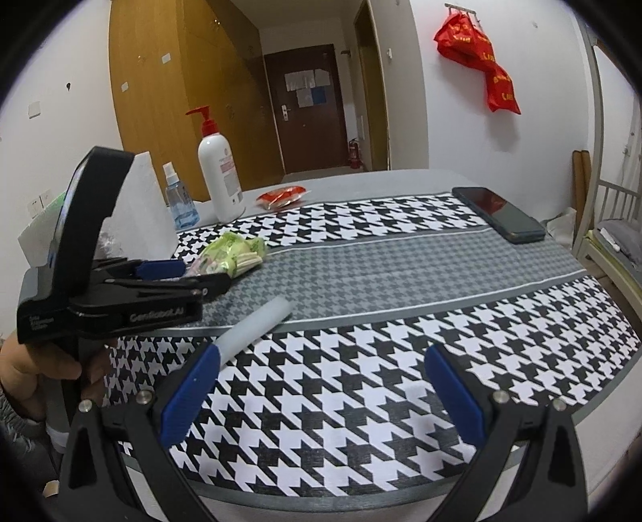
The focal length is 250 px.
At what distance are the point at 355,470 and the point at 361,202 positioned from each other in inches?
13.06

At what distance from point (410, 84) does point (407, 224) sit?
131.7cm

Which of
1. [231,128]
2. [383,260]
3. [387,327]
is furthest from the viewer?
[231,128]

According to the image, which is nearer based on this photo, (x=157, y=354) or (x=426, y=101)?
(x=157, y=354)

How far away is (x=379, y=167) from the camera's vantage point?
255.7cm

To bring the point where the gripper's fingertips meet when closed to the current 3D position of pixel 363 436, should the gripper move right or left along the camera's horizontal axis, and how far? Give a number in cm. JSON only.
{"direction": "right", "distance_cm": 2.1}

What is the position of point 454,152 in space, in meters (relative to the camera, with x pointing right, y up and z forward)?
(0.714, 0.651, 1.066)

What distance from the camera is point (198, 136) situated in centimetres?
114.1

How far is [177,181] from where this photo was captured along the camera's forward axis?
14.32 inches

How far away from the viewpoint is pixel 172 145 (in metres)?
1.118

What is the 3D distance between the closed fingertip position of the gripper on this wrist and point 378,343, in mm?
48

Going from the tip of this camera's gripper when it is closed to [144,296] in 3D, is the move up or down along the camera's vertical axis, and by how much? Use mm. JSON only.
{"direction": "up", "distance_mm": 23}

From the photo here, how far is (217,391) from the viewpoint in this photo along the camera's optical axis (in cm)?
14.0

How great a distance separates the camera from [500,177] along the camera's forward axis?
1108 mm

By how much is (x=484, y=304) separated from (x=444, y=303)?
0.115 ft

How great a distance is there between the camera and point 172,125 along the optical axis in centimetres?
104.3

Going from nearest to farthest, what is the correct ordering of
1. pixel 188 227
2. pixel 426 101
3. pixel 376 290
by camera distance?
1. pixel 376 290
2. pixel 188 227
3. pixel 426 101

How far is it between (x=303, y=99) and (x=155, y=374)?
3.829 metres

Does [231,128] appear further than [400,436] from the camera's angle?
Yes

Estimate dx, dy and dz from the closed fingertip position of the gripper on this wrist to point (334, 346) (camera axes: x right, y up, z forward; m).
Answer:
(0.008, -0.013, 0.032)

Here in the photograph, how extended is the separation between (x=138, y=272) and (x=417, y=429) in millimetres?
240

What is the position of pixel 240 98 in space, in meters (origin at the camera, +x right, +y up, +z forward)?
(-0.755, 1.627, 1.780)

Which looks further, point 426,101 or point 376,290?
point 426,101

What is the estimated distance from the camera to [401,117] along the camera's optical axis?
133.9 centimetres

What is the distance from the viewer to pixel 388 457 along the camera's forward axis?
0.315ft

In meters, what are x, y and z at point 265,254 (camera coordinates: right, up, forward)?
(-0.060, 0.020, 0.261)

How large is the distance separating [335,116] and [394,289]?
3729 millimetres
